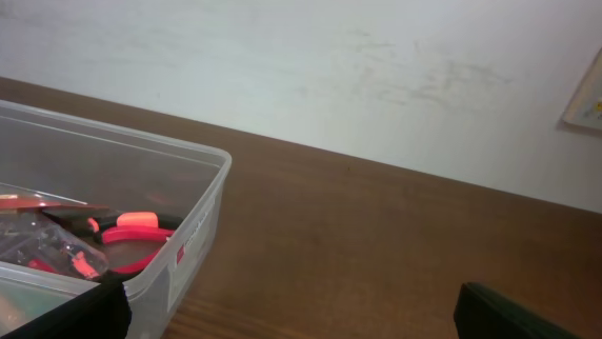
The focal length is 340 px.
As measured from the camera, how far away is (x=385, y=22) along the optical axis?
1.732 feet

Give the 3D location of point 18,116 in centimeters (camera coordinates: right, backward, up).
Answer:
(-28.5, -33.4, 5.4)

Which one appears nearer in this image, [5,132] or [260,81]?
[5,132]

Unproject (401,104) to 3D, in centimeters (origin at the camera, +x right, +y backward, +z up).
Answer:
(16.8, -57.8, 10.8)

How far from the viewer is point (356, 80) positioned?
0.571 metres

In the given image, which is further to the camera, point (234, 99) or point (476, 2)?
point (234, 99)

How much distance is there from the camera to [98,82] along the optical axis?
63.7 centimetres

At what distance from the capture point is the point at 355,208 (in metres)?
0.469

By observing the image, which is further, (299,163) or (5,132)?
(299,163)

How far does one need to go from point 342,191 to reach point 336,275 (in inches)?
6.92

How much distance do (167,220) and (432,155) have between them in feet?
1.499

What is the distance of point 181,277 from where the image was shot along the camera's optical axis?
0.262 meters

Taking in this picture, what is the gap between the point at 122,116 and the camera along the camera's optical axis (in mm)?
595

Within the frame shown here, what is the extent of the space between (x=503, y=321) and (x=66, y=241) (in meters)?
0.341

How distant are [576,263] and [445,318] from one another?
25.6 cm

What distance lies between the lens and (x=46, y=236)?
300 millimetres

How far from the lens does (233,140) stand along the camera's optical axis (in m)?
0.591
